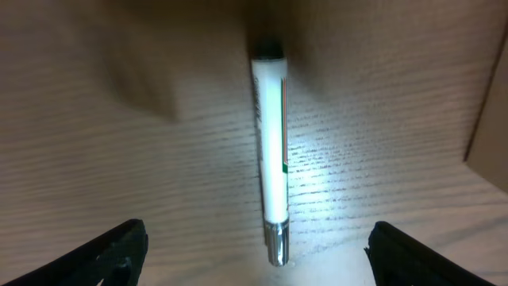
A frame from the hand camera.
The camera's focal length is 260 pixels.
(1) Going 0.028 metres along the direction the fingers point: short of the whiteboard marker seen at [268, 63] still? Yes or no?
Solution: yes
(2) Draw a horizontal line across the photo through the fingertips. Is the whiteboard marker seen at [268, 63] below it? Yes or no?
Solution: no
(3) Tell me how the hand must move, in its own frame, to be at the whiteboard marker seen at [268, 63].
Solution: right: 0.006 metres, up: 0.055 metres, forward: 0.043 metres
